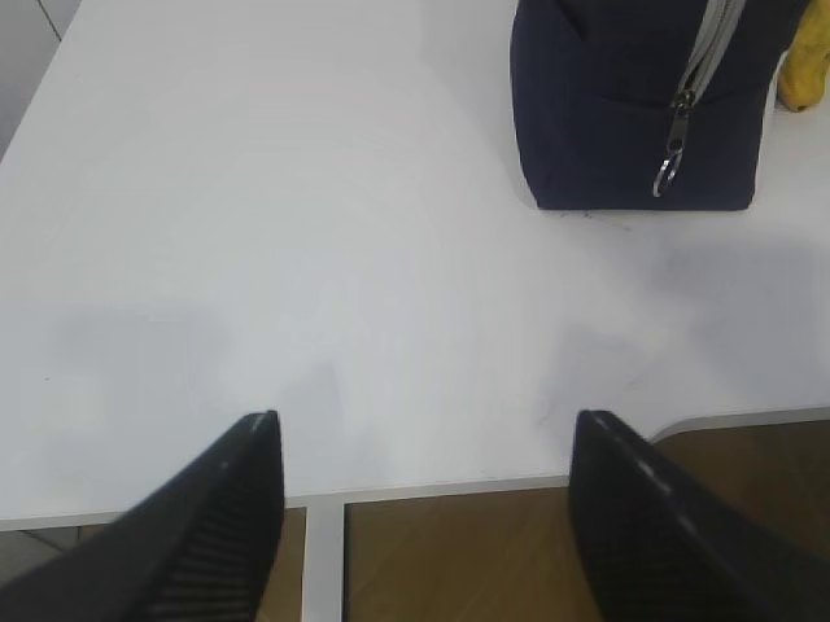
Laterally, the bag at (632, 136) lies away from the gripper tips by 0.100m right.
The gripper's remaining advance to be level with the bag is 0.211m.
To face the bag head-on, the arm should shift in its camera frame up.
